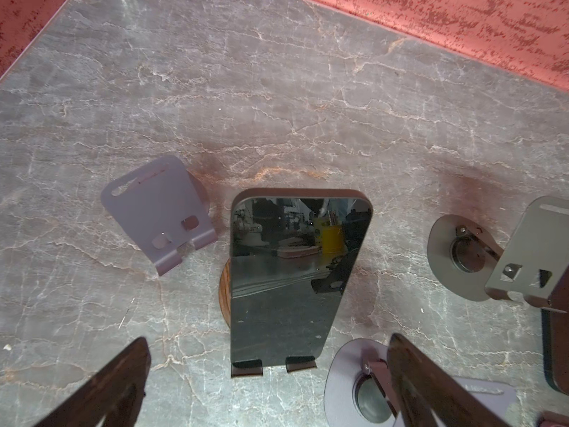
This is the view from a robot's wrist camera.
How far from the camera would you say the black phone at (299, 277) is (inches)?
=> I'd say 5 inches.
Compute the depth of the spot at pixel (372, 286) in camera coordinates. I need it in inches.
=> I'd say 10 inches.
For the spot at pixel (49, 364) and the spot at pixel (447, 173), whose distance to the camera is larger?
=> The spot at pixel (447, 173) is the more distant one.
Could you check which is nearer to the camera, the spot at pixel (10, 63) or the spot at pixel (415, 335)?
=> The spot at pixel (415, 335) is closer to the camera.
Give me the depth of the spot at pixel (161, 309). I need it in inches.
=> Somewhere near 8 inches.
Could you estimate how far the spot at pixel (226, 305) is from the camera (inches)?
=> 8 inches, roughly.
